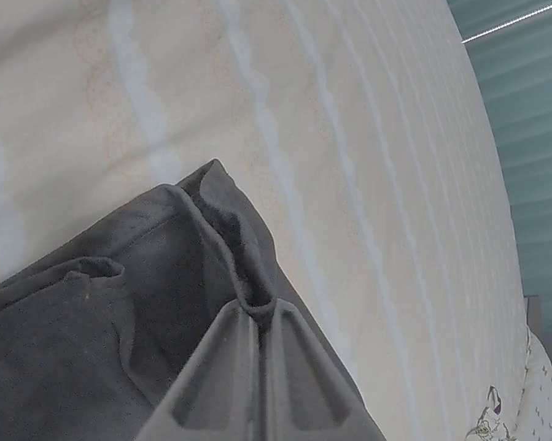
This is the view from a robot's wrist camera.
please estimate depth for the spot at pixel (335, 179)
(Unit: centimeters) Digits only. 25.0
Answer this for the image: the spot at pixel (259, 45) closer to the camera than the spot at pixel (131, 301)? No.
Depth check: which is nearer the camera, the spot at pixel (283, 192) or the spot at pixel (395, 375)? spot at pixel (283, 192)
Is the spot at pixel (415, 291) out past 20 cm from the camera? Yes.
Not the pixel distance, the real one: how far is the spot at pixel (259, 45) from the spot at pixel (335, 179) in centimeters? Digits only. 11.8
